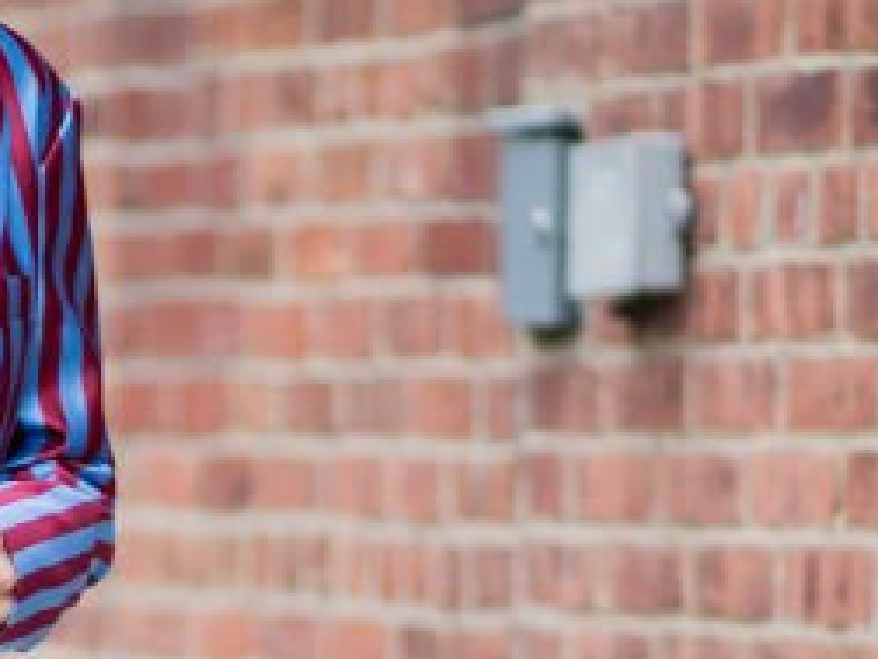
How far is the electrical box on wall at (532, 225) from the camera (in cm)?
491.0
